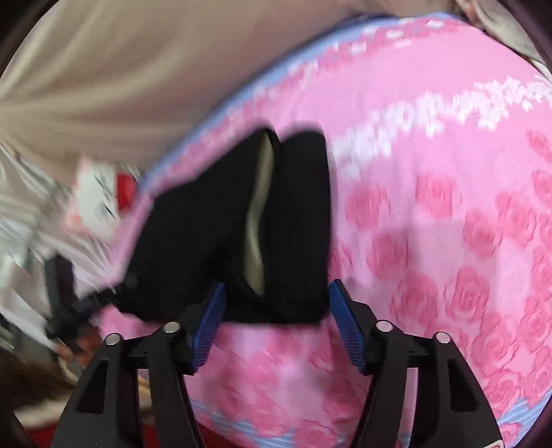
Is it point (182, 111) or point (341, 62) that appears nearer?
point (341, 62)

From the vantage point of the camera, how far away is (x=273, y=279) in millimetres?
154

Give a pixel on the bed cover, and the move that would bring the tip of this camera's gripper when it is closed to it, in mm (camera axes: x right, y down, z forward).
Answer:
(449,241), offset (103, -30, -30)

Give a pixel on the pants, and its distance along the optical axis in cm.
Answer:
(293, 224), 16.6 cm

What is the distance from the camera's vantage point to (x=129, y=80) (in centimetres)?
32.0

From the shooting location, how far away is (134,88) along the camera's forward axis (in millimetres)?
346

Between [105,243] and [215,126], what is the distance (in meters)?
0.762

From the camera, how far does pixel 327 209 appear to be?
0.531 ft

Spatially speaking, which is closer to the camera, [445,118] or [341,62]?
[445,118]

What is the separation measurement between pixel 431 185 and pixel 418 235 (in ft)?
0.126

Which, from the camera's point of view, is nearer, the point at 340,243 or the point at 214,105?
the point at 340,243

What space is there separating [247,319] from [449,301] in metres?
0.146

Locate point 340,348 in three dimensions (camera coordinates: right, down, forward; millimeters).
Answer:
(39, 75, 117)

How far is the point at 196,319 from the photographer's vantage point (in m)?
0.081

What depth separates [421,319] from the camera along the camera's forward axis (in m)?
0.094

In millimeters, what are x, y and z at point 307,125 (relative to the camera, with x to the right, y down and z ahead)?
(35, -128, 233)

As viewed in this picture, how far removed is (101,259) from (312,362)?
1074 mm

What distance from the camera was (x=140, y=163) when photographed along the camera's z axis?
709mm

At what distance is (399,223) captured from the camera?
0.125m
